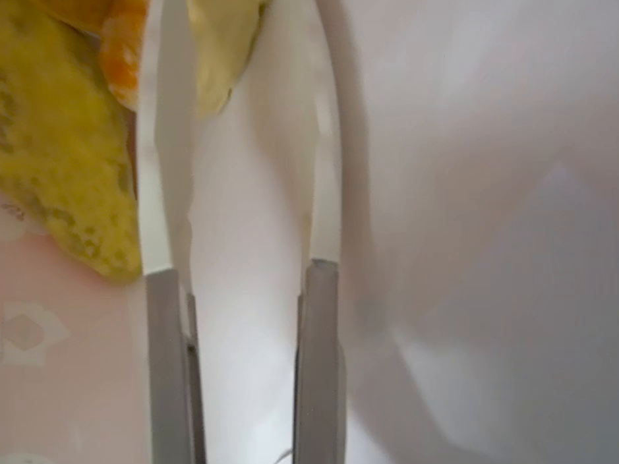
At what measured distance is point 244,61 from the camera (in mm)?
178

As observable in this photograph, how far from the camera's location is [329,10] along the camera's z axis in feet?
0.458

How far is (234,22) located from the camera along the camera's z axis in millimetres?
167

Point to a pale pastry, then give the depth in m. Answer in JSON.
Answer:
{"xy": [235, 31], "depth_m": 0.169}

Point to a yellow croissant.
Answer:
(30, 120)

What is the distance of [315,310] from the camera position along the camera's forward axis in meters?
0.096
